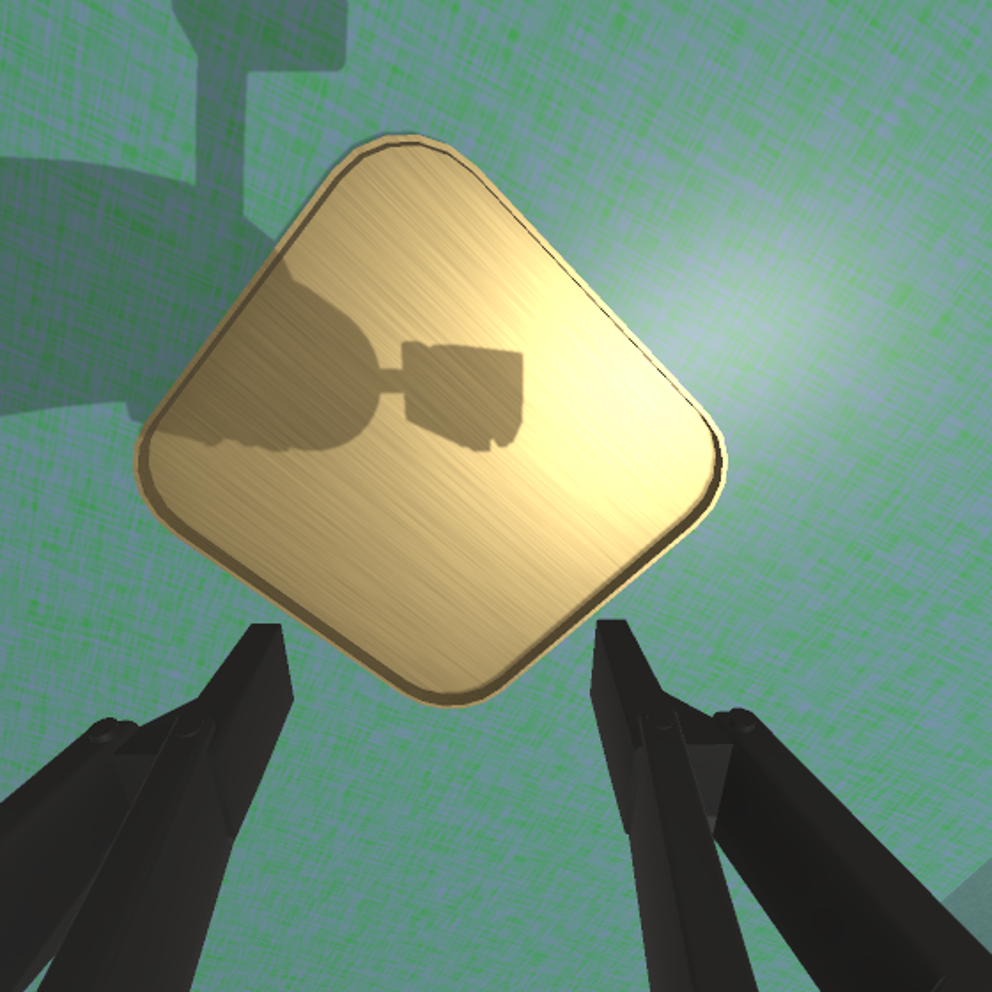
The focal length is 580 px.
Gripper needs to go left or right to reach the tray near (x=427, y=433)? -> Left
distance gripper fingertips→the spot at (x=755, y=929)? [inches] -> 15.6 in
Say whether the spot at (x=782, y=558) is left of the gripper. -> No
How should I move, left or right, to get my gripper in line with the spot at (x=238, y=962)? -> Left
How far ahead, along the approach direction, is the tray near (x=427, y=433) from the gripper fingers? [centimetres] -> 12.8 cm
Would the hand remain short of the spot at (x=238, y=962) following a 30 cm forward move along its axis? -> No
